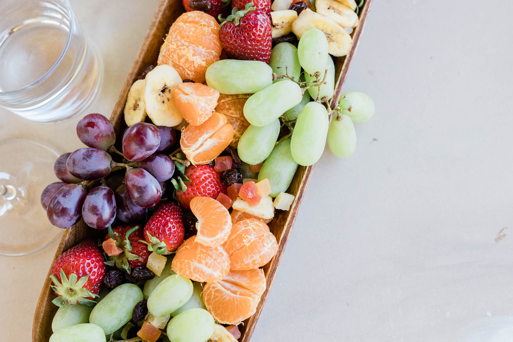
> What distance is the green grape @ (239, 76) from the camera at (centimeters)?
I'd estimate 31.2 cm.
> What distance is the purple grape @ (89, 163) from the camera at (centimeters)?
I'd estimate 29.9 cm.
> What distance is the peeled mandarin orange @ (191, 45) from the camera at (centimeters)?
I'd estimate 33.0 cm.
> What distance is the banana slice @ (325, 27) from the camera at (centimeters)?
I'd estimate 34.2 cm.
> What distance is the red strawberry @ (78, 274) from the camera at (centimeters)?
I'd estimate 30.3 cm.
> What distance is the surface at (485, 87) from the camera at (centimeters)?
I'd estimate 42.4 cm.
